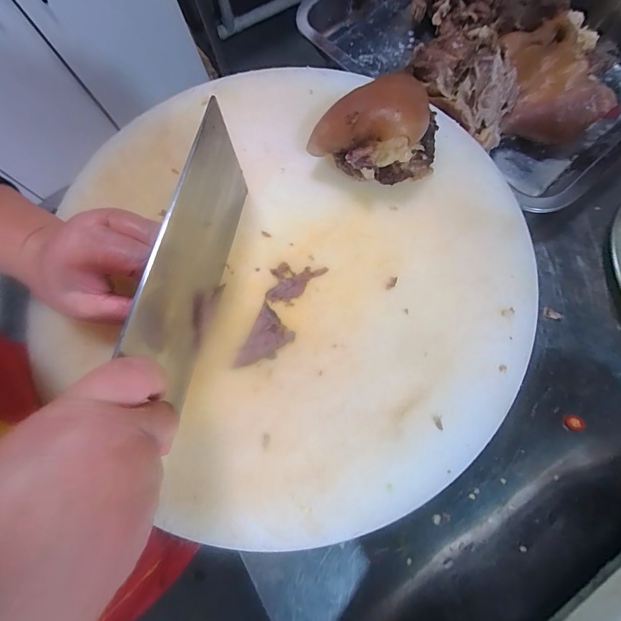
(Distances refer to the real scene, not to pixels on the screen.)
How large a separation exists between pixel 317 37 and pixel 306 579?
1.684 feet

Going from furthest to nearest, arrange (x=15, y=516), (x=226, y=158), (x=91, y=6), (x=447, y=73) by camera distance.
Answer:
(x=91, y=6)
(x=447, y=73)
(x=226, y=158)
(x=15, y=516)

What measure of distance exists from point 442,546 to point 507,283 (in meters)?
0.21

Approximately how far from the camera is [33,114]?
3.284ft

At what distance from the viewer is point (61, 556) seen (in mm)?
100

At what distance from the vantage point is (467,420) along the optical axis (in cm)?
20.6

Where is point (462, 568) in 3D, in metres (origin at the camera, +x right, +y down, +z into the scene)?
(0.116, 0.197, 0.249)

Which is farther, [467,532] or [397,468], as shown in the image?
[467,532]

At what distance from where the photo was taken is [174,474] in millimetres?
208

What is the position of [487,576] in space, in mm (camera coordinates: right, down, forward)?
(133, 201, 246)

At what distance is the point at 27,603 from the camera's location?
0.09 meters

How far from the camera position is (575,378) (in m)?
0.28

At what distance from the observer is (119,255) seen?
0.18 metres

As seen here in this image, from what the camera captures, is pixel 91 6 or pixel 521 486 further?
pixel 91 6

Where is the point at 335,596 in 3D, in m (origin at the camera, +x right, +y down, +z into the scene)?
(0.019, 0.215, 0.245)

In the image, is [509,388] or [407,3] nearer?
[509,388]

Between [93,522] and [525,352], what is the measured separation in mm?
245

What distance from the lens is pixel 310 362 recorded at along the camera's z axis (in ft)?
0.74

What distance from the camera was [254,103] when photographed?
0.29m

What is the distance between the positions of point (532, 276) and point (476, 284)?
0.04 metres

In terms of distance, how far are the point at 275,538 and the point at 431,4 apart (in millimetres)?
536

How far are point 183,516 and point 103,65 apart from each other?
1.29 metres

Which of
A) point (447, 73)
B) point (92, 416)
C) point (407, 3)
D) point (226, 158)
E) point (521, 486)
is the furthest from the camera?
point (407, 3)
